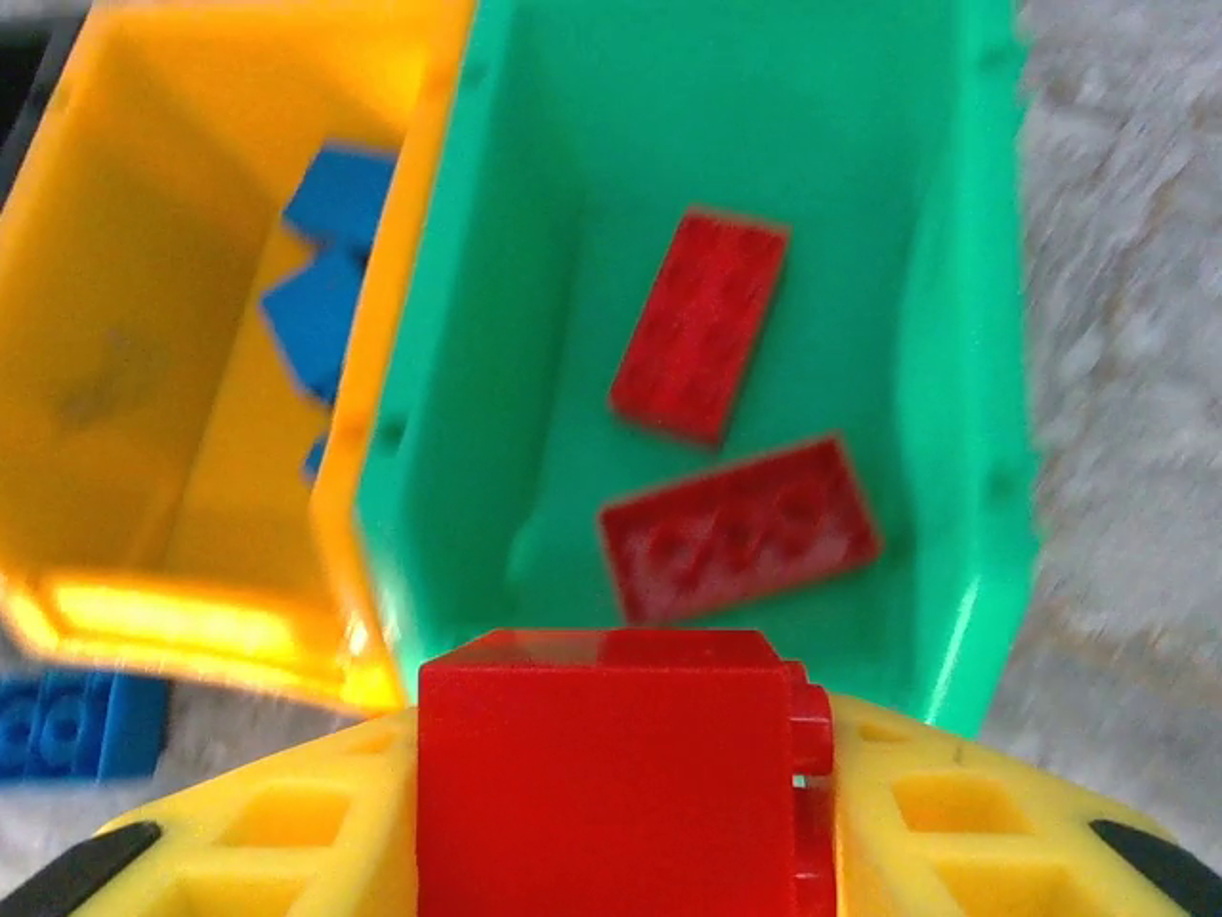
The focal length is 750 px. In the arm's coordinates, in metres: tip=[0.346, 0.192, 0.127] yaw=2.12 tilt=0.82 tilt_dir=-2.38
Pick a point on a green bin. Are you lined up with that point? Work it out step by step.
Green bin: at (984, 287)
Where the gripper would land, going straight down: (622, 741)
Offset right in the picture ≈ 0.062 m
Offset up in the picture ≈ 0.075 m
Picture right, in the arm's axes = (cos(yaw), sin(yaw)) = (cos(2.12), sin(2.12)) = (-0.522, 0.853)
Picture up, in the arm's axes = (-sin(yaw), cos(yaw)) = (-0.853, -0.522)
Move = offset right × picture right + offset up × picture up = 0.062 × (-0.522, 0.853) + 0.075 × (-0.853, -0.522) = (-0.096, 0.014) m
Target = tip + move = (0.346, 0.192) + (-0.096, 0.014) = (0.250, 0.206) m
Length of the move = √((-0.096)² + 0.014²) = 0.097 m
Lined up (within 0.02 m)? 0.097 ≥ 0.02, so no
